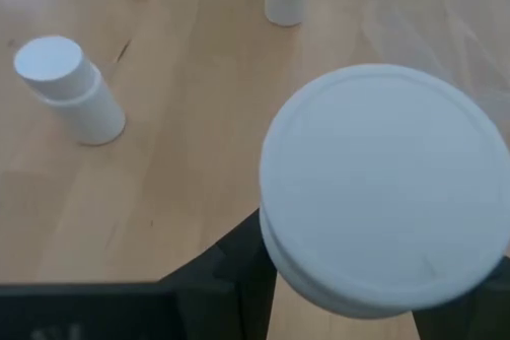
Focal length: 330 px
**Question:** Would you mind estimating how wide the bottle at (56,70) is, in m?
**Answer:** 0.036 m

**Question:** Would you say the white cap at (389,204) or the bottle at (56,70) is farther from the camera?
**Answer:** The bottle

